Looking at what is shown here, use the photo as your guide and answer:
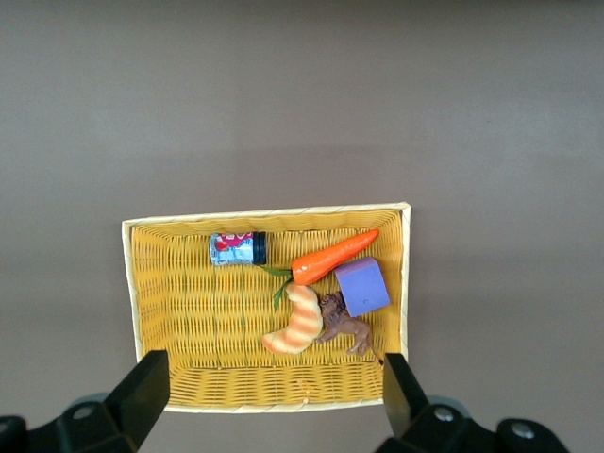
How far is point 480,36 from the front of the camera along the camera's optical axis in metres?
0.524

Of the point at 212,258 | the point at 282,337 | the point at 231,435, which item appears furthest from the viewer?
the point at 231,435

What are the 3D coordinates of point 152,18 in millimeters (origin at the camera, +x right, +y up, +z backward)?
(-216, 299, -515)

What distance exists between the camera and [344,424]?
59.4 centimetres

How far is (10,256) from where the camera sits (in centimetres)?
55.4

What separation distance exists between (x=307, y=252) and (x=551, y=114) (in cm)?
41.9

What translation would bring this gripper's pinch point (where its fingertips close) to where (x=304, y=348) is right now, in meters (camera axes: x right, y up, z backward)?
(0.011, -0.121, -0.384)

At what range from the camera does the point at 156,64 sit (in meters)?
0.523

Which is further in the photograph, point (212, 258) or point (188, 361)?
point (188, 361)

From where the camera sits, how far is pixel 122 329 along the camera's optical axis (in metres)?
0.570

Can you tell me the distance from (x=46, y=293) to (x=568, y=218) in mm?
816

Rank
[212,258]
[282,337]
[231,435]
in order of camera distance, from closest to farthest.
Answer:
[212,258] < [282,337] < [231,435]

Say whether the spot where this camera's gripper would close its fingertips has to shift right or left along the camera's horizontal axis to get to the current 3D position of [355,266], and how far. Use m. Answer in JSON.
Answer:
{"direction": "right", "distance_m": 0.083}

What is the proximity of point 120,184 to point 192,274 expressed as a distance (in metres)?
0.171

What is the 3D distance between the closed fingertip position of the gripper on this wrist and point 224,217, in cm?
34.2

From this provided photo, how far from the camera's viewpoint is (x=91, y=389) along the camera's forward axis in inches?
22.88

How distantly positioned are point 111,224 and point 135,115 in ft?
0.545

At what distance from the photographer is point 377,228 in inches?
21.51

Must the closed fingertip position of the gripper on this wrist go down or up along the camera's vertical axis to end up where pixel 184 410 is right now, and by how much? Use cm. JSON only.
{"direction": "down", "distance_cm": 19.8}

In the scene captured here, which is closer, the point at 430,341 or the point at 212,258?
the point at 212,258

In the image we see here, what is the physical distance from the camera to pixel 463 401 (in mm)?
590

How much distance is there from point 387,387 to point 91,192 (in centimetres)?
54.9

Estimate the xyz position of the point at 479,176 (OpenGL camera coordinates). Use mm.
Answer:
(265, 79, -548)

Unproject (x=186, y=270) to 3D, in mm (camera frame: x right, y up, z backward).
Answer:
(-180, -65, -557)

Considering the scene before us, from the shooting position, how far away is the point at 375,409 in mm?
591

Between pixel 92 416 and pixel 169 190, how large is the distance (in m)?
0.477
